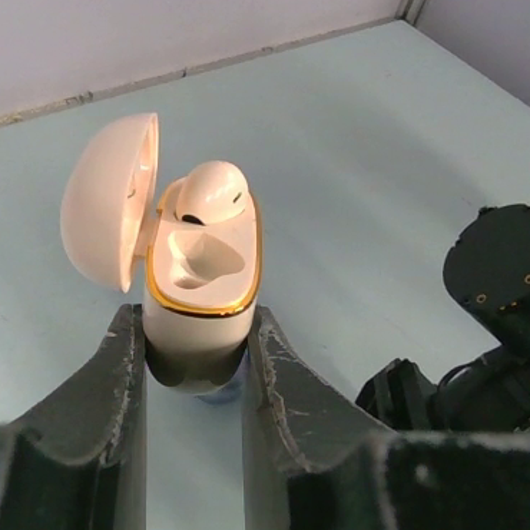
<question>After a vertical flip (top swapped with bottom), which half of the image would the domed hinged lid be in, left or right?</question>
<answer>Left</answer>
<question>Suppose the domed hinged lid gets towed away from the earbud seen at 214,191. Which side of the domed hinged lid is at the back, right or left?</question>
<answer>Right</answer>
